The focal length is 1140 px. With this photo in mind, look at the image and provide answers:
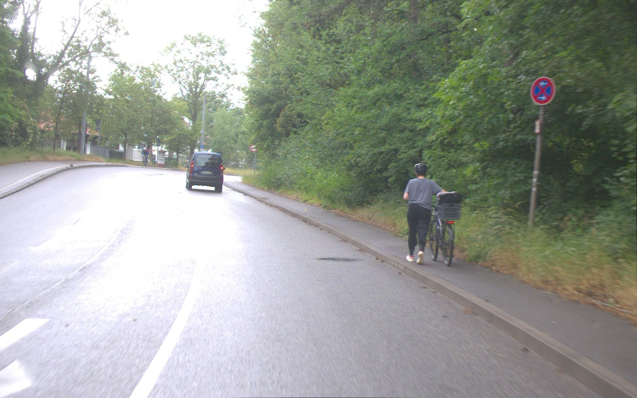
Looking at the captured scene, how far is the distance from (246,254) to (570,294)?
7.67 meters

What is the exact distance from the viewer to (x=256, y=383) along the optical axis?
27.7ft

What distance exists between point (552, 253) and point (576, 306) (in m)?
2.18

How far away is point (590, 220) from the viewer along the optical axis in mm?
16945

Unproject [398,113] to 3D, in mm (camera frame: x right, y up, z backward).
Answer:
(1983, 1952, -27374)

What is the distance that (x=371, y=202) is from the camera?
35.8 metres

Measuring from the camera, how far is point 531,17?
1698 cm

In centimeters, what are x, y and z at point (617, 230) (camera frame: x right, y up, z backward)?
(381, -44, -1439)

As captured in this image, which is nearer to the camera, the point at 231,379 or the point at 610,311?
the point at 231,379

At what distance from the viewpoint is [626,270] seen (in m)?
12.4

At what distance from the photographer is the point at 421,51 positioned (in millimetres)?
32589

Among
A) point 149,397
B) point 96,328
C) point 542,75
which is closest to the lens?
point 149,397

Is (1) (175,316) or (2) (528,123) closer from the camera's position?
(1) (175,316)

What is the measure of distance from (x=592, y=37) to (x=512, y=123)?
1.87 metres

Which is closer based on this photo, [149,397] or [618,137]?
[149,397]

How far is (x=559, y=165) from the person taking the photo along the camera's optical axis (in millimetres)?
18811

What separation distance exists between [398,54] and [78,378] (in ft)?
72.0

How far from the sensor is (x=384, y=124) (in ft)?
91.7

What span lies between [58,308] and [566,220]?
27.4 feet

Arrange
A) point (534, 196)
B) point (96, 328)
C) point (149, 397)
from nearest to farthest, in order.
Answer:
point (149, 397), point (96, 328), point (534, 196)

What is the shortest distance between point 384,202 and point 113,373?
77.9ft

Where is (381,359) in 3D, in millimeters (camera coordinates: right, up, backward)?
(541, -1374, -9532)

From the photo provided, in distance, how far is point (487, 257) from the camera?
18307 millimetres
